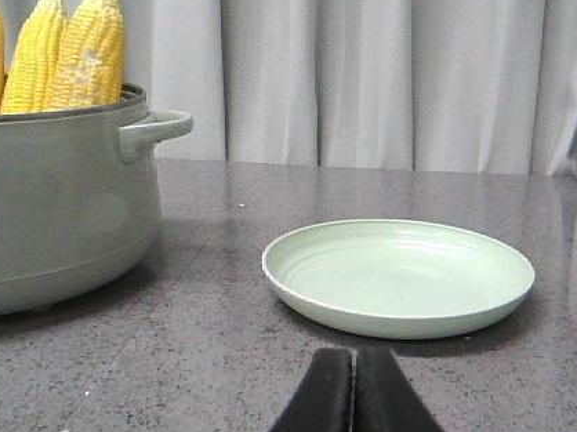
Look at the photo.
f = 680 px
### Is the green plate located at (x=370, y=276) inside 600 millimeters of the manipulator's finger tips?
Yes.

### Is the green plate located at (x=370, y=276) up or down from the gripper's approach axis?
It's down.

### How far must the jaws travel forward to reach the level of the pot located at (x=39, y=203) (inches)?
11.4 inches more.

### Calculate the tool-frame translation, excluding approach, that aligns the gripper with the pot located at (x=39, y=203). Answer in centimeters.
Shift 18.7 centimeters to the left and 6.3 centimeters down.

